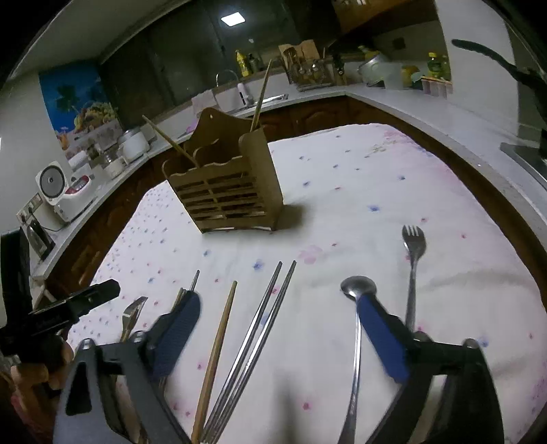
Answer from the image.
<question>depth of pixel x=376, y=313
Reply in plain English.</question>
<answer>Roughly 8.6 cm from the viewpoint.</answer>
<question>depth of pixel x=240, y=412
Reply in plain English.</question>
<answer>Roughly 13.3 cm from the viewpoint.</answer>
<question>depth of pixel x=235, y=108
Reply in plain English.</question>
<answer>Roughly 151.3 cm from the viewpoint.</answer>
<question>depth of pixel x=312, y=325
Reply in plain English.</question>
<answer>Roughly 18.2 cm from the viewpoint.</answer>
